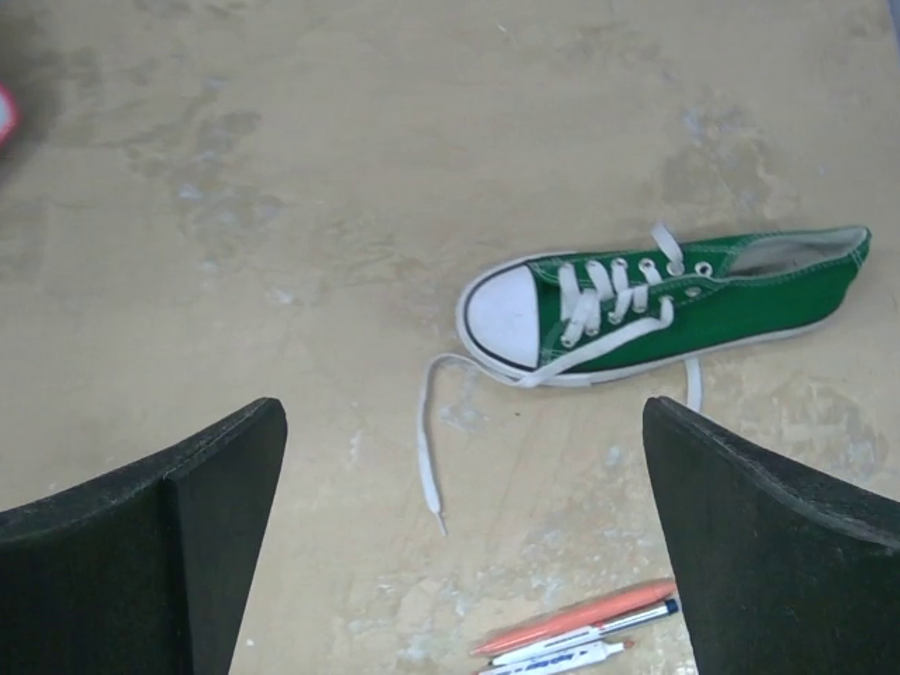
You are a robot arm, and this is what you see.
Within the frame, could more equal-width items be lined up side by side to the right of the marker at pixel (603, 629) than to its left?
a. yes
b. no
b. no
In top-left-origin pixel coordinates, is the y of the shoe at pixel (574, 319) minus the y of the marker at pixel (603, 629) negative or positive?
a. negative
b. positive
a. negative
